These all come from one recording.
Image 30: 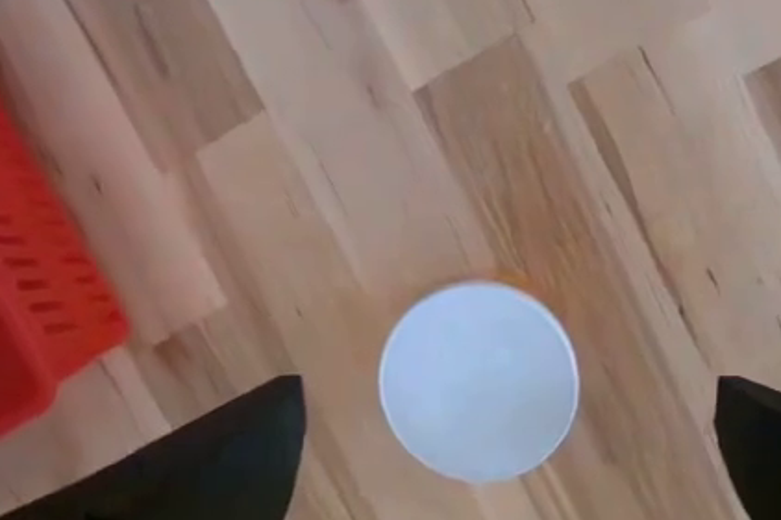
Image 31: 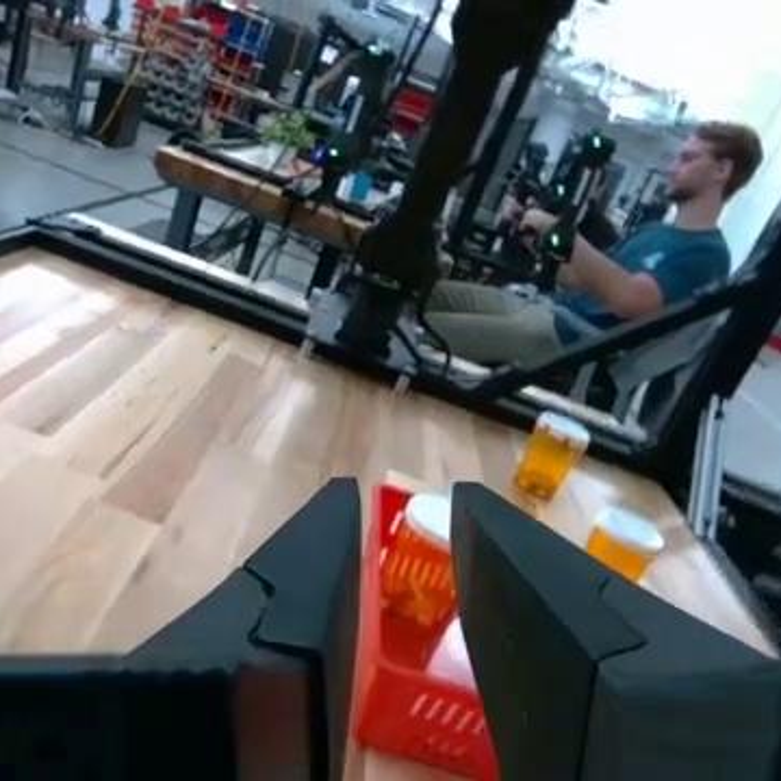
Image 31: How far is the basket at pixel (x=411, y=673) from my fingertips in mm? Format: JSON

{"value_mm": 208}

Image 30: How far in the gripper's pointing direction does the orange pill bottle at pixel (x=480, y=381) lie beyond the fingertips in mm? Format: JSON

{"value_mm": 22}

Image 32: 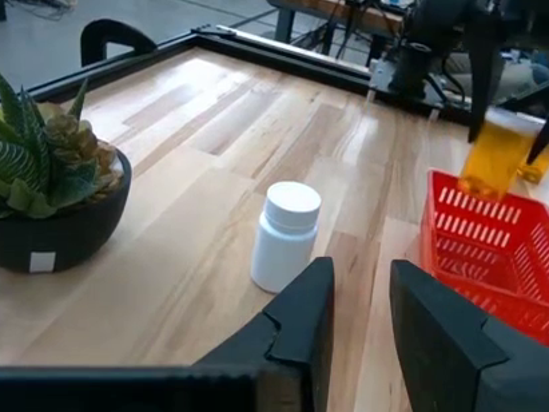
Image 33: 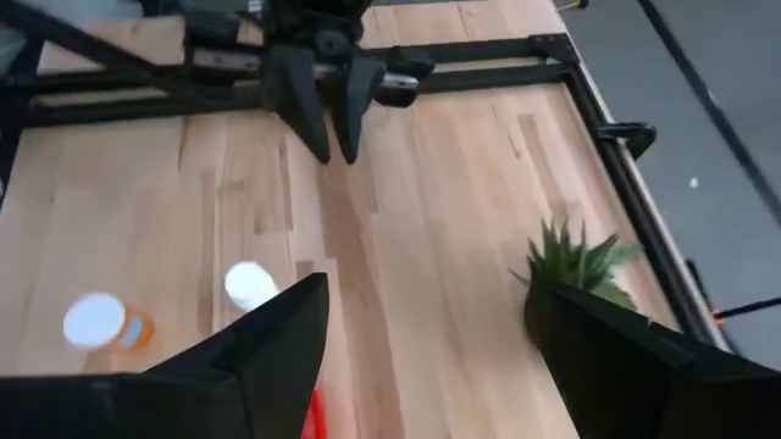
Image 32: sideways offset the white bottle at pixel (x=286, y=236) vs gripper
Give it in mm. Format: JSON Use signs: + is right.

{"right_mm": -37}

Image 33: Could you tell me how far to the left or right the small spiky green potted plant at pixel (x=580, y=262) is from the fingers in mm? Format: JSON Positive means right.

{"right_mm": 150}

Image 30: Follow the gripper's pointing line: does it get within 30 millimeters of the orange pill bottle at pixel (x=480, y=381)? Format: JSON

{"value": true}

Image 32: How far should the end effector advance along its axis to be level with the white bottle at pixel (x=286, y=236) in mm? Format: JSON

{"value_mm": 154}

